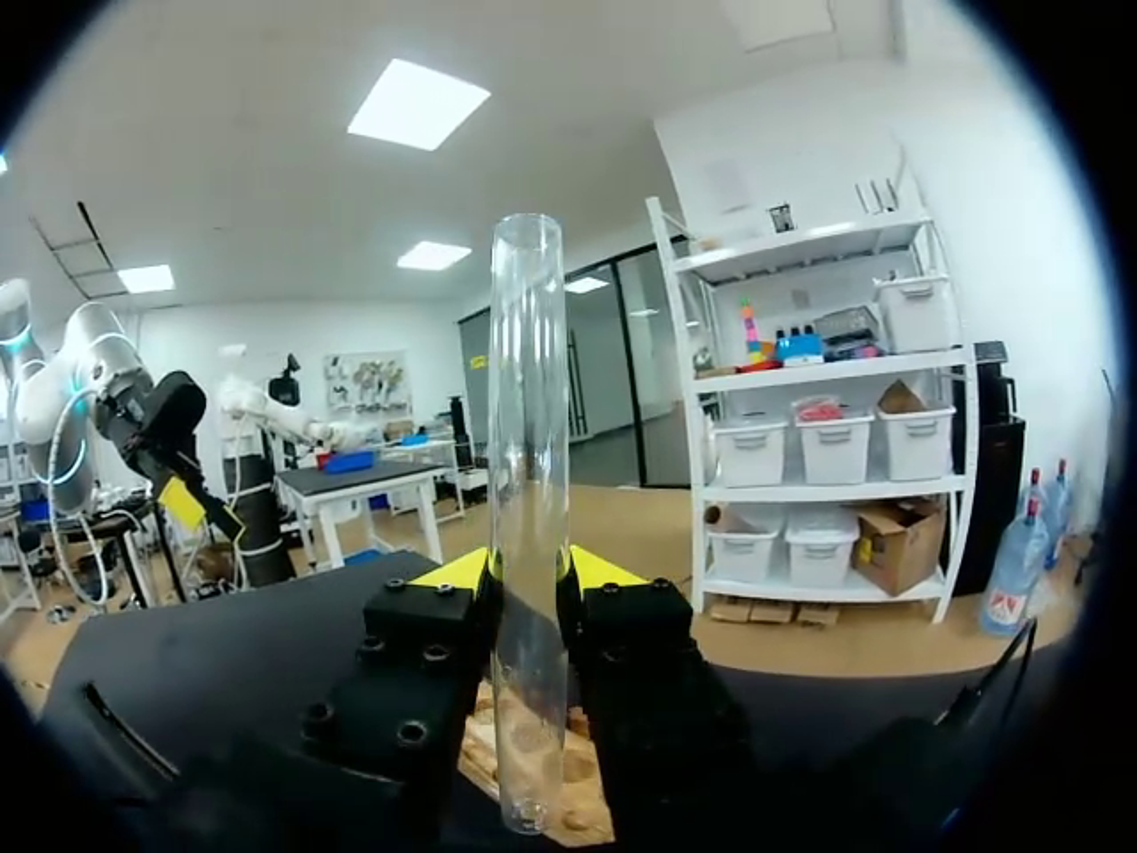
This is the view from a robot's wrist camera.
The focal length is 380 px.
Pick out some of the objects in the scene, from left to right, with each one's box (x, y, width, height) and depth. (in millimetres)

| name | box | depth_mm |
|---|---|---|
| cardboard box | [384, 419, 32, 22] | 4353 |
| white plastic bin | [707, 505, 78, 78] | 1223 |
| white plastic bin | [714, 416, 73, 71] | 1163 |
| colorful block stack | [741, 300, 25, 64] | 1215 |
| white plastic bin | [785, 506, 73, 82] | 977 |
| white plastic bin | [796, 412, 78, 73] | 940 |

